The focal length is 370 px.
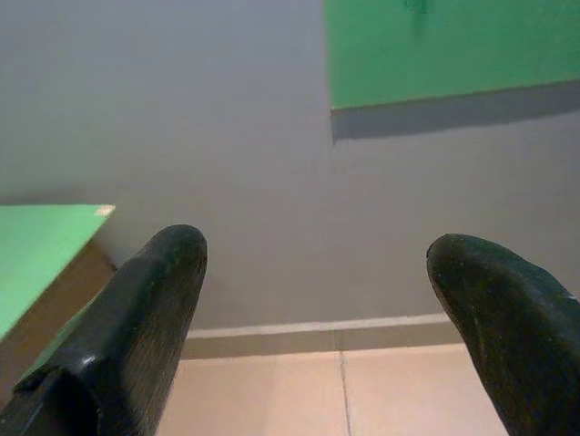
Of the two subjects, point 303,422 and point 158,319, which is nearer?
point 158,319

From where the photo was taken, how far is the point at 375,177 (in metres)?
0.60

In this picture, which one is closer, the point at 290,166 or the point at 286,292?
the point at 290,166

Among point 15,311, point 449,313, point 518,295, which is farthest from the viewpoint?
point 15,311

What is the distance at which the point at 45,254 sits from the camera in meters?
0.52

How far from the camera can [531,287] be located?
0.07 metres

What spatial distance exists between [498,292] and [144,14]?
52.9cm

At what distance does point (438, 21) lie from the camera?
45.7cm

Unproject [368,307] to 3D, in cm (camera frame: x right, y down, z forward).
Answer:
(17.7, 20.2, 82.8)

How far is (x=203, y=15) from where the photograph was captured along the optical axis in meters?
0.47

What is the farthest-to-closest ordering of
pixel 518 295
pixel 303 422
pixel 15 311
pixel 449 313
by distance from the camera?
pixel 303 422
pixel 15 311
pixel 449 313
pixel 518 295

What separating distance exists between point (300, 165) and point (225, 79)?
0.567 feet

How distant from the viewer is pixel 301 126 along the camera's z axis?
21.66 inches

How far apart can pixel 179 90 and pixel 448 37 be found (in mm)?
368

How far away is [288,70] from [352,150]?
0.16 metres

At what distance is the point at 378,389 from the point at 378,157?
1.757 ft

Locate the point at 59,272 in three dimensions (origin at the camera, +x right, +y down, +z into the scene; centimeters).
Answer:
(-30.5, 7.2, 48.7)

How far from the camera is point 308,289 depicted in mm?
789

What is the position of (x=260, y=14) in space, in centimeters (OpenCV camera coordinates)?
(-3.7, -25.6, 46.1)

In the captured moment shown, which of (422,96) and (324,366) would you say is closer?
(422,96)

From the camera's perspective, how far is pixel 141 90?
1.717 ft

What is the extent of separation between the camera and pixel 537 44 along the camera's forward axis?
1.551ft

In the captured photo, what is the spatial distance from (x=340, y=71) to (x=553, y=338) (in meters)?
0.49
